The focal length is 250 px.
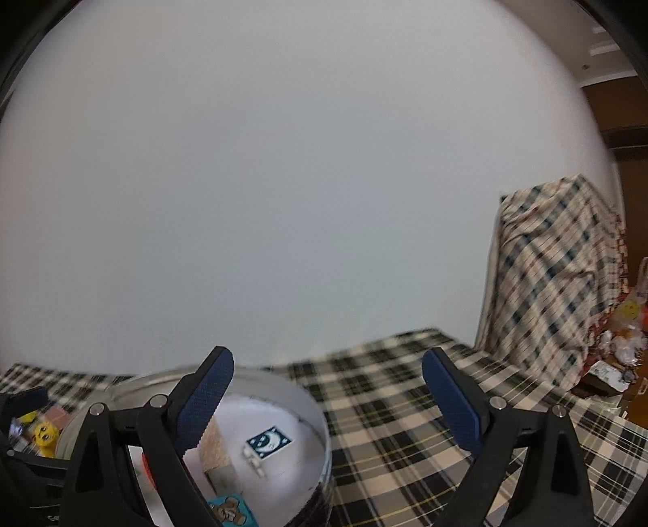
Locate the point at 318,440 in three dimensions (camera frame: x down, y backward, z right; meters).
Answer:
(0.151, -0.199, -0.009)

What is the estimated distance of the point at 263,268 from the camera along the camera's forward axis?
0.388 meters

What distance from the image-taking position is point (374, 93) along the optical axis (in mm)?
378

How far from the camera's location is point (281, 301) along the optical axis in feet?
1.318

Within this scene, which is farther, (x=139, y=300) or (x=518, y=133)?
(x=518, y=133)

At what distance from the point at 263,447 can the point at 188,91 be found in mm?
523

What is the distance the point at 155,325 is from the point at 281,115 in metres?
0.417

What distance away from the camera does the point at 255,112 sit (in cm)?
33.8

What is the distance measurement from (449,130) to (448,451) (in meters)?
0.578

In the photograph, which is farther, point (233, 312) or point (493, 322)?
point (493, 322)

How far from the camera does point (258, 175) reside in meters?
0.363

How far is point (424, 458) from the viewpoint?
0.174 m

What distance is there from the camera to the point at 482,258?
50.8 centimetres

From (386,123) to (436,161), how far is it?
0.131m

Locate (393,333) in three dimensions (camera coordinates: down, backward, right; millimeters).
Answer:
(105, -465, 127)

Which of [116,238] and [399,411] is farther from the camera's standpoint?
[116,238]

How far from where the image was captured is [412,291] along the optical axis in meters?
0.464

